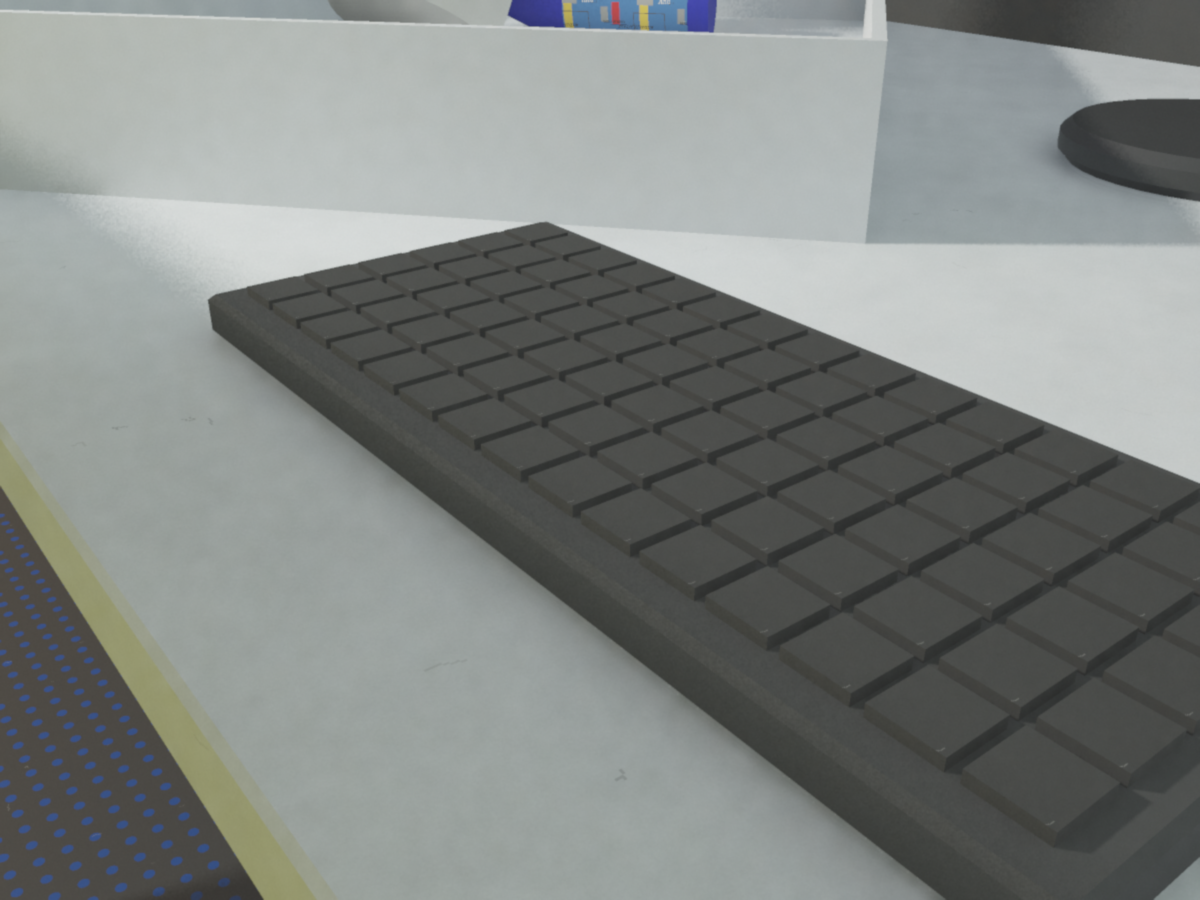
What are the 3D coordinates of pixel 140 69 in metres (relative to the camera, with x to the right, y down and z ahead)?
(-0.189, -0.156, 0.483)

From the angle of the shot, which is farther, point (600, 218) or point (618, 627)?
point (600, 218)

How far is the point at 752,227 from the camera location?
461 millimetres

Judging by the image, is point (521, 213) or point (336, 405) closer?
point (336, 405)

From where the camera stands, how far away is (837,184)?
17.58 inches

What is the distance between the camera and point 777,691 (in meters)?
0.20

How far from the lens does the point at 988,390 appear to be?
0.34 metres

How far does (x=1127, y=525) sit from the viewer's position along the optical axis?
23.8 cm

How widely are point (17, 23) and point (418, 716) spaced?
40.9 centimetres

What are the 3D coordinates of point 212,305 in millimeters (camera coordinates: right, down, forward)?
(-120, -45, 363)

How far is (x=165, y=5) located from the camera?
0.66m

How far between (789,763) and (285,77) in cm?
37.7

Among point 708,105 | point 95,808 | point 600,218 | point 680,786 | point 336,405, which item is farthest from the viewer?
point 95,808

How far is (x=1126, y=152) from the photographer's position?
1.709ft

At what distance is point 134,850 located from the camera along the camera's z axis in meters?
1.28

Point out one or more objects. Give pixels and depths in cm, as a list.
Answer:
- keyboard (796,543): 23.3 cm

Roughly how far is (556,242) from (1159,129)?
1.063 ft

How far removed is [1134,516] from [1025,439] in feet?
0.13
